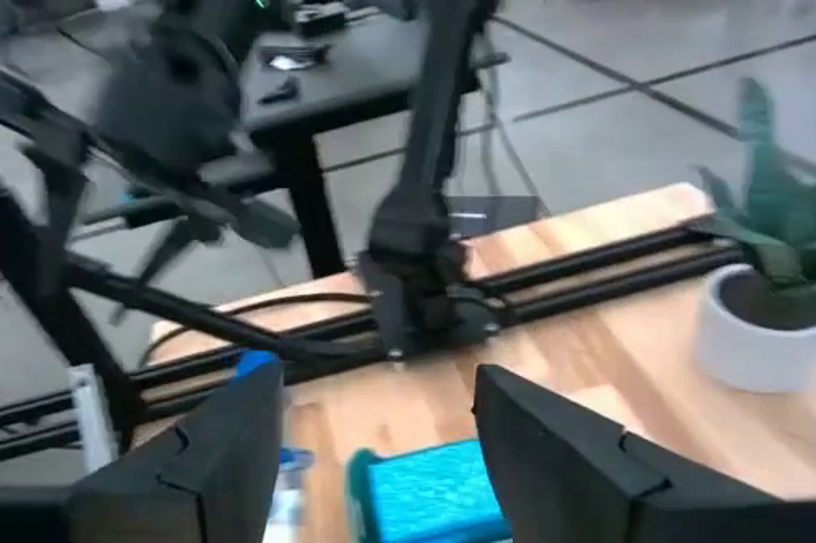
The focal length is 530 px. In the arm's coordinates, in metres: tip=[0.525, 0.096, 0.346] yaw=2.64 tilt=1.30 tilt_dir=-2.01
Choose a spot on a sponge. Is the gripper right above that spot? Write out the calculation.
Sponge: pixel (437, 495)
Going straight down, the gripper lands: below the image
Gap right in the image ≈ 0.003 m
Gap up in the image ≈ 0.146 m
Image right, in the arm's axes = (cos(yaw), sin(yaw)) = (cos(2.64), sin(2.64)) = (-0.877, 0.481)
Image up, in the arm's axes = (-sin(yaw), cos(yaw)) = (-0.481, -0.877)
Move = gap right × image right + gap up × image up = 0.003 × (-0.877, 0.481) + 0.146 × (-0.481, -0.877) = (-0.073, -0.127) m
Target = tip + move = (0.525, 0.096) + (-0.073, -0.127) = (0.452, -0.031) m
Distance to move = √((-0.073)² + (-0.127)²) = 0.146 m
Lined up (within 0.02 m)? 0.146 ≥ 0.02, so no
